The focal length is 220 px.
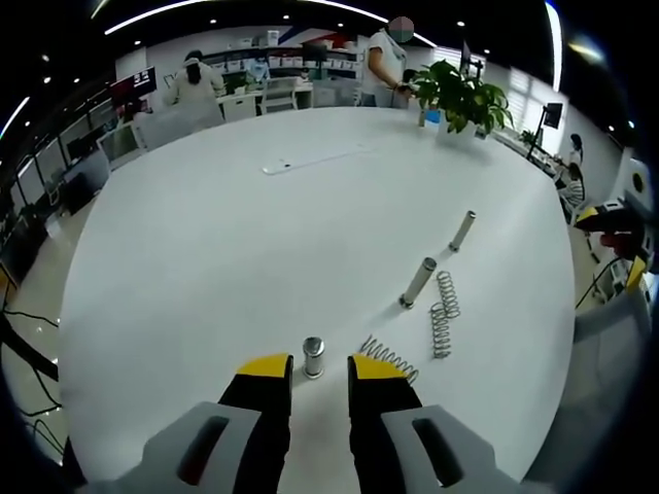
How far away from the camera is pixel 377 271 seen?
0.22 metres

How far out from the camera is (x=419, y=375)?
148mm

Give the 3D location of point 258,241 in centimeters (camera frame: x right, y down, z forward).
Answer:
(-7.7, -1.9, 24.5)

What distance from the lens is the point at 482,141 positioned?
909 millimetres

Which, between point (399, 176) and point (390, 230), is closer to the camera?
point (390, 230)

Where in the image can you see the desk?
[207,258]

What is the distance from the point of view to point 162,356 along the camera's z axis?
142mm

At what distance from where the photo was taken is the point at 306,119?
697 millimetres

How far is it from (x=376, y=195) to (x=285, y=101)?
9.391ft

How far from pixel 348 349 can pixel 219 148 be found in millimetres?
570

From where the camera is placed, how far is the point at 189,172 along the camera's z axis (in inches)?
15.26

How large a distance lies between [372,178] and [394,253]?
0.18m

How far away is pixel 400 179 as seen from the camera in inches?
14.56

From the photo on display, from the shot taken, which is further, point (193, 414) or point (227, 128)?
point (227, 128)

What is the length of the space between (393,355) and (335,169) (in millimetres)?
332

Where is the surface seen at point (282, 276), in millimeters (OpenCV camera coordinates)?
(-42, 19, 213)

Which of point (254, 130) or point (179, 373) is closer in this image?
point (179, 373)

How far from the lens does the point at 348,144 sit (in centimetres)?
48.8
